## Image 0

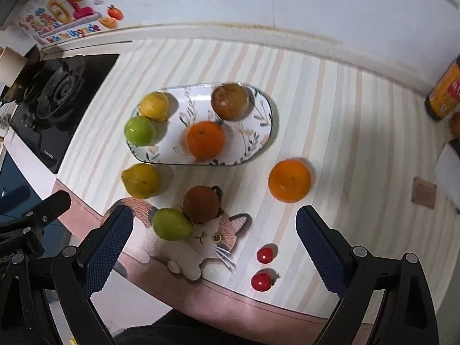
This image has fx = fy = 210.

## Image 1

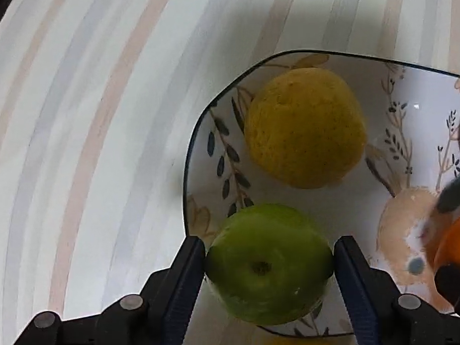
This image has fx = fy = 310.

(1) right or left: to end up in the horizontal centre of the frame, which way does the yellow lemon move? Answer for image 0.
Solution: right
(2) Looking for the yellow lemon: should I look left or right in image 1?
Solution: right
